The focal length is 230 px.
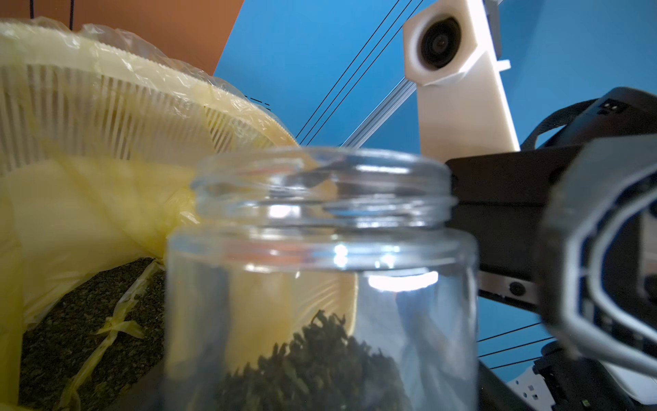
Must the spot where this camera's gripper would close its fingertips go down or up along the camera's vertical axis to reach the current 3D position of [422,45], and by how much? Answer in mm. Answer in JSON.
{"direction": "up", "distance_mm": 128}

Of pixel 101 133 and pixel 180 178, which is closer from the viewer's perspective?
pixel 101 133

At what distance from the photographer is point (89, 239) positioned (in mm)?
249

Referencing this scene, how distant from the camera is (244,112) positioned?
9.54 inches

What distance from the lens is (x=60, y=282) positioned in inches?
9.93

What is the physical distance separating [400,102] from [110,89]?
0.826 m

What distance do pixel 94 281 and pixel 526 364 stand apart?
0.975 meters

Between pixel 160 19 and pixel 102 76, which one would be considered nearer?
pixel 102 76

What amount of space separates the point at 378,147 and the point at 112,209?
819 millimetres

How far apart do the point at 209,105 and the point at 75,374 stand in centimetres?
31.0

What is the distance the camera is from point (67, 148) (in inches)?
6.91

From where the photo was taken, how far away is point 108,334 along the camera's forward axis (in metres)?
0.280

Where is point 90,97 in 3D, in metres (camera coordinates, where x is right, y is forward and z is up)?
(-0.166, 0.165, 0.071)

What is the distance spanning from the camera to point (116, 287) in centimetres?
31.2

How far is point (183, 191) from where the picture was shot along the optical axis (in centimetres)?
27.4

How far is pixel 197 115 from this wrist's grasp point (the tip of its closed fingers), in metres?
0.214

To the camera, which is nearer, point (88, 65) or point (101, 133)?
point (88, 65)

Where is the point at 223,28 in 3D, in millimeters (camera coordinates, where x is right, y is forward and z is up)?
(-180, 423, 299)

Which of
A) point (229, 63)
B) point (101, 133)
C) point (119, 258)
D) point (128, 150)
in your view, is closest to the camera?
point (101, 133)

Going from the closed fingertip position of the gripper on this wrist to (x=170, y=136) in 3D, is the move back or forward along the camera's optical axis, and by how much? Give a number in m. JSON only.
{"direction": "forward", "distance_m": 0.122}

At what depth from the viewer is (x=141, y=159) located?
21.8cm

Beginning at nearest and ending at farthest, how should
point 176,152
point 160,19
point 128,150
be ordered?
point 128,150, point 176,152, point 160,19

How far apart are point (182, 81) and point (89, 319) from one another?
297 millimetres

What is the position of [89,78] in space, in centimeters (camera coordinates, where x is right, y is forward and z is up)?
(-16.0, 15.8, 8.0)

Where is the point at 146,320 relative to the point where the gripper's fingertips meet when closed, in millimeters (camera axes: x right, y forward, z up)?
(-237, 216, -101)

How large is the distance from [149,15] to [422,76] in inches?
18.00

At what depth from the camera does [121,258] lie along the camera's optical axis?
30.6cm
